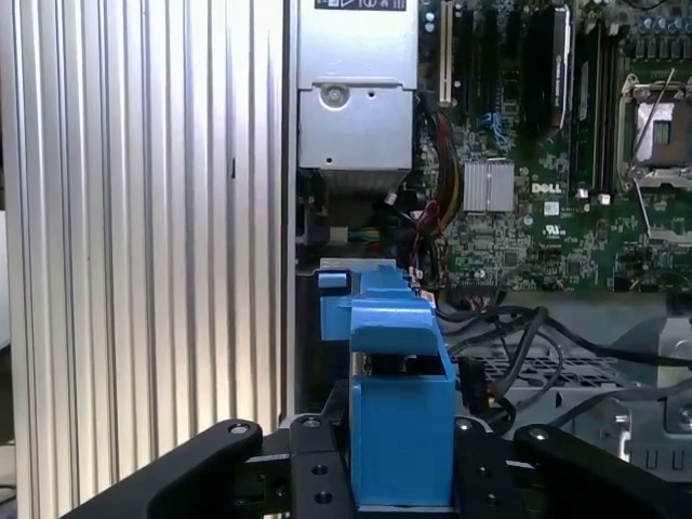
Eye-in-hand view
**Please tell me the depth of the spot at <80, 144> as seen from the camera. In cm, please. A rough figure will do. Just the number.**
38

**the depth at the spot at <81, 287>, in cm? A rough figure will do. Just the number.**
39

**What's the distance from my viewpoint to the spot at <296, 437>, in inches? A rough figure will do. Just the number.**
4

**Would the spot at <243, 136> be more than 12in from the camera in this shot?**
Yes.

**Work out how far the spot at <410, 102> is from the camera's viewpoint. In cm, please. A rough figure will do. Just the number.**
23

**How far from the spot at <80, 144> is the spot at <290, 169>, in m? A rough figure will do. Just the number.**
0.27

